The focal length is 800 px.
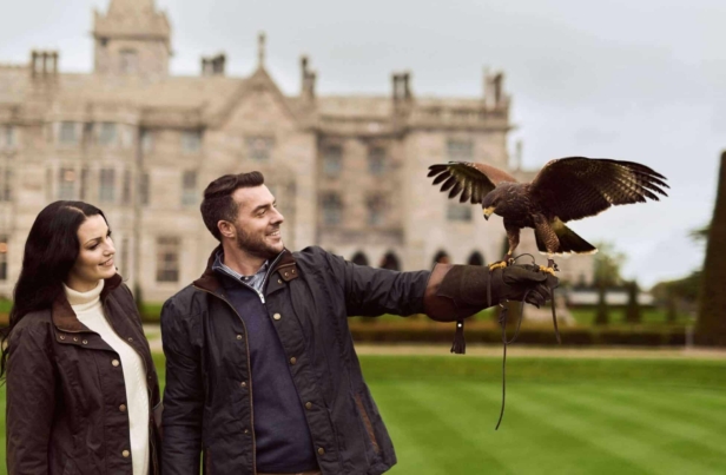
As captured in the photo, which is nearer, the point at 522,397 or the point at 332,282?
the point at 332,282

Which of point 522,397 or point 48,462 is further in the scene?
point 522,397

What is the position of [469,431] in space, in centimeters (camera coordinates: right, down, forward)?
(111, 203, 837)

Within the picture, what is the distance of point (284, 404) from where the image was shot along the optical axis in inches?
121

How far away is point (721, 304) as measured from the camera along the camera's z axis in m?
17.3

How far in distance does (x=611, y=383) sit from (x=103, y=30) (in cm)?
3724

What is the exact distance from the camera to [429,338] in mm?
19328

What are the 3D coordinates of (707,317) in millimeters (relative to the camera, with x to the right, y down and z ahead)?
(7629, 1773, 17750)

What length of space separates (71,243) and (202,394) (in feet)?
2.64

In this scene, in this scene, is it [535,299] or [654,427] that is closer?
[535,299]

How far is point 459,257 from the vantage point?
36.1 metres

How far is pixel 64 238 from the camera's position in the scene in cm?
322

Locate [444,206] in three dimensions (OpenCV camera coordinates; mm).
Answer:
(3730, -1396, 36531)

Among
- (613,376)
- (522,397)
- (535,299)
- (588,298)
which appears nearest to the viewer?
(535,299)

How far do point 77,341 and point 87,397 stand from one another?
0.74 feet

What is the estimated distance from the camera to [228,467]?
119 inches

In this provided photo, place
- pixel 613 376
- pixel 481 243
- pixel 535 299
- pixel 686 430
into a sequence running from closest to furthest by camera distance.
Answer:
pixel 535 299 → pixel 686 430 → pixel 613 376 → pixel 481 243

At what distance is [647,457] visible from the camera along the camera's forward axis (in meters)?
7.33

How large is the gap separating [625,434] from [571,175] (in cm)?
608

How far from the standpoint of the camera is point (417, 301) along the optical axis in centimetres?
320

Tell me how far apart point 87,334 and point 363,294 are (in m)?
1.12

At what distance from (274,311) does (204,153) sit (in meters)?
34.1

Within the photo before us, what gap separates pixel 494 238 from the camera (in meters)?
36.5
